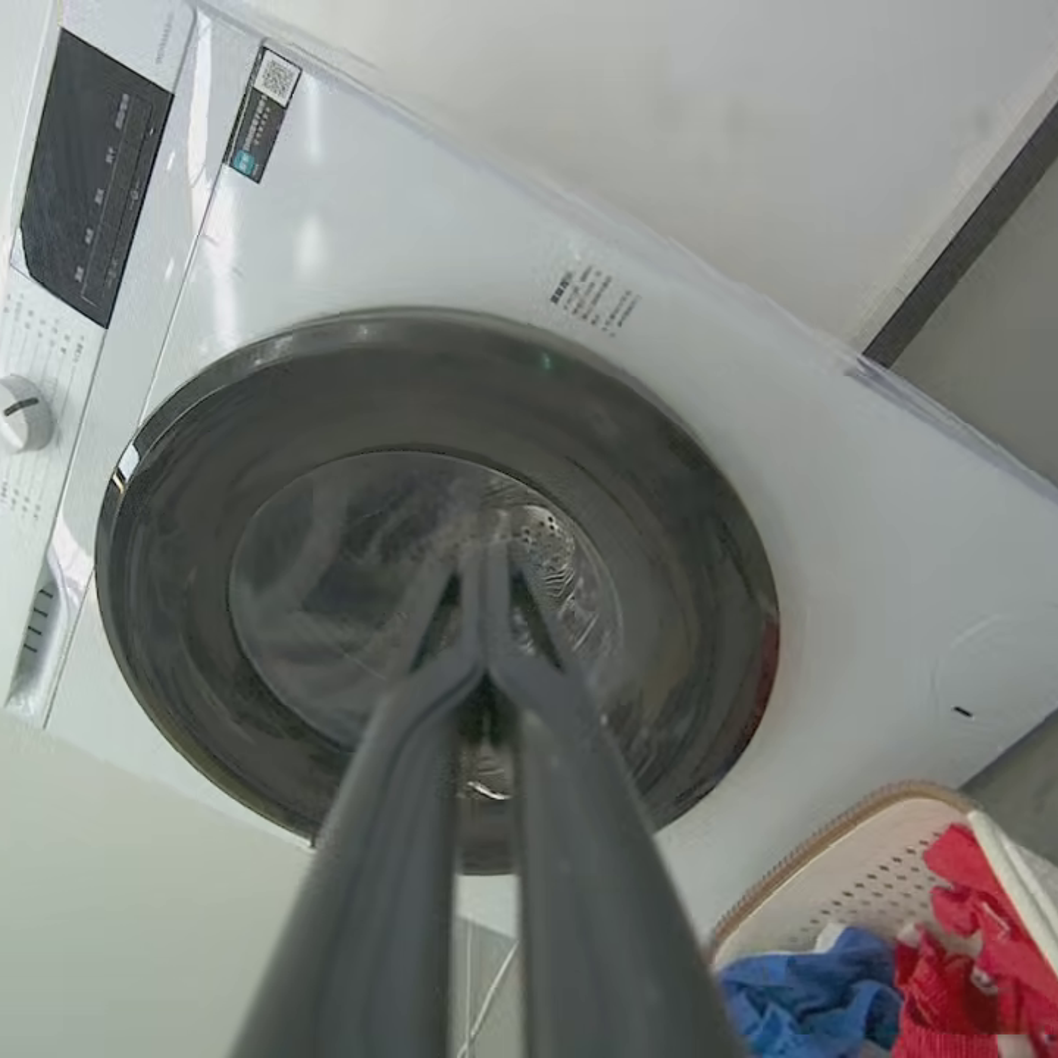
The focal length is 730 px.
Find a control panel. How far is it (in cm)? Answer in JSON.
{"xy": [91, 177], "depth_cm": 43.0}
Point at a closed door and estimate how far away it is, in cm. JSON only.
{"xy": [700, 588], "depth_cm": 46.7}
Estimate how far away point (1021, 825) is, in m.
0.547
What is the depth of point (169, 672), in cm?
56.5
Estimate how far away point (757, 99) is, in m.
0.875
